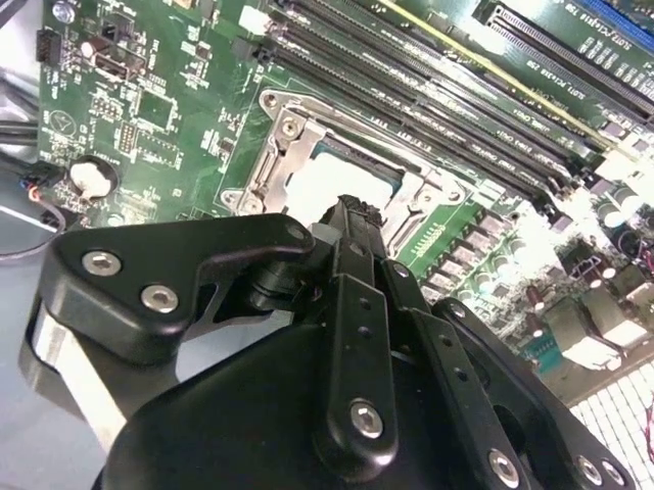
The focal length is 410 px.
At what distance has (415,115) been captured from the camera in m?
0.169

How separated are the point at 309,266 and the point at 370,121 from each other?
0.088 m

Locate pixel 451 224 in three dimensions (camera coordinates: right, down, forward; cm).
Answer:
(6.2, -0.9, 20.0)

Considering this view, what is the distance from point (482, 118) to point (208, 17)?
116 millimetres

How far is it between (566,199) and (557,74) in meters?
0.051

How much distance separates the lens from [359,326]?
0.083m

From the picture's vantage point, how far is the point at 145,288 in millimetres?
70

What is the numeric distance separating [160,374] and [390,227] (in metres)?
0.146

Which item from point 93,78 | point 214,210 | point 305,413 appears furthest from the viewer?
point 214,210

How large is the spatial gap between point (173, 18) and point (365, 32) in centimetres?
7.6

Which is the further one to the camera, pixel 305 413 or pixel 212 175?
pixel 212 175

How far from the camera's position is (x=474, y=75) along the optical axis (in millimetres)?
156

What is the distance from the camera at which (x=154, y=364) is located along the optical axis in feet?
0.229

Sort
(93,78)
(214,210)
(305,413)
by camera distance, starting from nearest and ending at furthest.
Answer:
(305,413), (93,78), (214,210)

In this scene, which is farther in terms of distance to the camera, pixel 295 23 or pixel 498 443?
pixel 295 23

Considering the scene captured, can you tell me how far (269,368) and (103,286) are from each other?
31 mm

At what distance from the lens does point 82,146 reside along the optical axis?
0.197 metres

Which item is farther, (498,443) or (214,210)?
(214,210)

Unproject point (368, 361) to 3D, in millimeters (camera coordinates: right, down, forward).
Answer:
(8, 22, 74)

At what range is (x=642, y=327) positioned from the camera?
0.627 ft

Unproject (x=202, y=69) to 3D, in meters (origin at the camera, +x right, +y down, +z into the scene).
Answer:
(-0.051, -0.073, 0.169)

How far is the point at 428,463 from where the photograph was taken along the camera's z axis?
2.68 inches

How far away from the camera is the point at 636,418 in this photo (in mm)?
187
